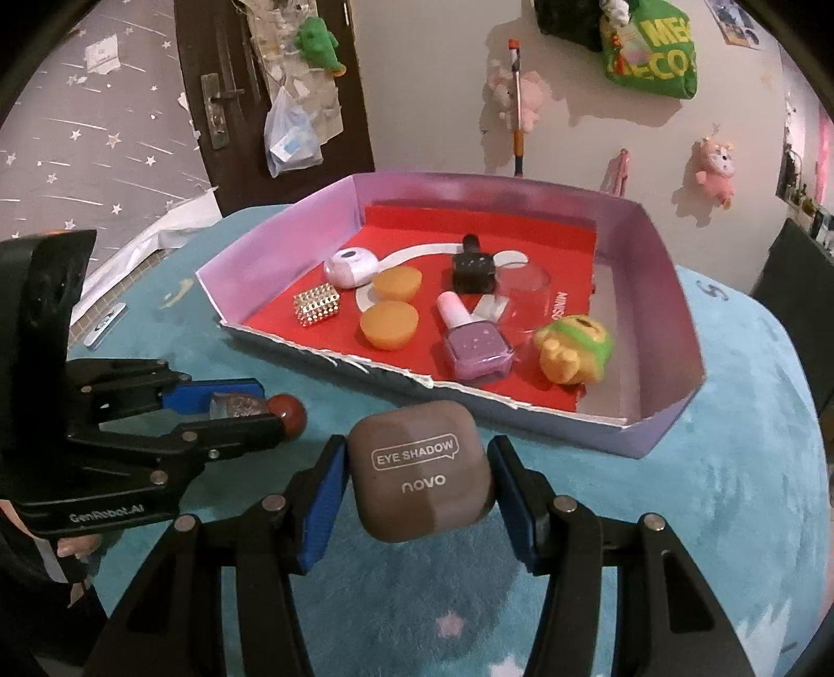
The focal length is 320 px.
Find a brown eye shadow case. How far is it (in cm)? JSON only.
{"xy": [419, 481], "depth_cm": 9.6}
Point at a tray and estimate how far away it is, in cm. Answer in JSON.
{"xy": [688, 335], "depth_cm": 10.7}
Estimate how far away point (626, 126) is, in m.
0.686
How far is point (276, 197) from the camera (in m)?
0.894
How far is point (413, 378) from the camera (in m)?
0.142
